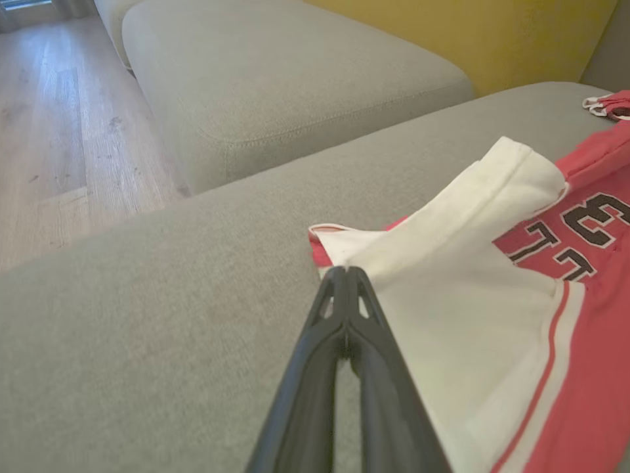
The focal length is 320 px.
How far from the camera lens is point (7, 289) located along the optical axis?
251 millimetres

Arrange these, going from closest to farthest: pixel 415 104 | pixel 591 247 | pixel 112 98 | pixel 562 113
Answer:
pixel 591 247, pixel 562 113, pixel 415 104, pixel 112 98

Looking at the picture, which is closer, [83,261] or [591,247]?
[591,247]

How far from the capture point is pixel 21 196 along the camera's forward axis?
972 millimetres

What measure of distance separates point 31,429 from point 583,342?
1.003 ft

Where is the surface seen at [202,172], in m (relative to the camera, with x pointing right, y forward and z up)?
(-0.169, 0.504, 0.096)

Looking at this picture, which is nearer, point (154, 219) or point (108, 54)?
point (154, 219)

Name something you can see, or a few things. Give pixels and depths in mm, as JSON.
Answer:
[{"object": "garment", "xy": [613, 315], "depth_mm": 175}]

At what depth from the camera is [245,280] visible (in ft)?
0.743

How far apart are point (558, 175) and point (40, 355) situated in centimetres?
32.2

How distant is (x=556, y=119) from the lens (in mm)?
379

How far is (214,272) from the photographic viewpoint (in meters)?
0.235

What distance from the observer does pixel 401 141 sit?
36.1 cm

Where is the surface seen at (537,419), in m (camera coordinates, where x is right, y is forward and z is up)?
(0.107, 0.138, -0.088)

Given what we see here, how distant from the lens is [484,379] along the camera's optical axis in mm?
156

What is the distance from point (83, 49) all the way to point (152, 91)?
1.790m

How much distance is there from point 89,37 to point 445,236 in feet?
9.253

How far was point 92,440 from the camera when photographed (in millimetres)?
164
